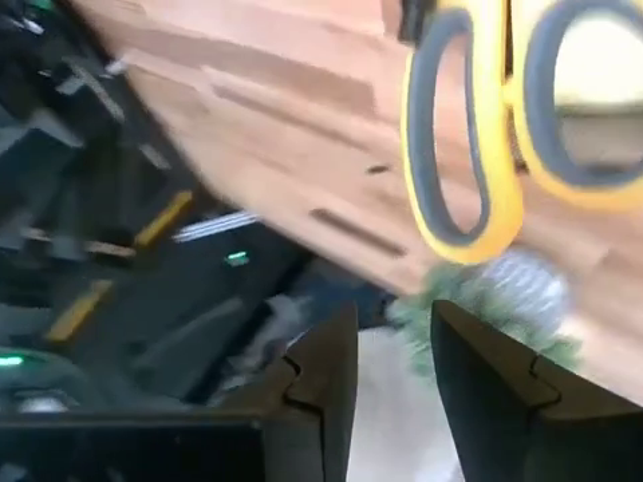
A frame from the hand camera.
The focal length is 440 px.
### Say which is nearer to the lens: pixel (616,248) or pixel (352,109).
A: pixel (616,248)
B: pixel (352,109)
A: pixel (616,248)

### If you stretched a string from pixel (352,109) straight to pixel (531,322), how long would it be?
A: 5 inches
B: 3 inches
C: 9 inches
C: 9 inches

### In this picture, how far from the camera is pixel (531,322)?
A: 41 inches
B: 12 inches
C: 77 inches
D: 22 inches
B: 12 inches

### What is the depth value of pixel (318,200)?
A: 10 inches
B: 22 inches
B: 22 inches

### Give me the range from the camera to pixel (181,233).
A: 63 inches
B: 33 inches
B: 33 inches

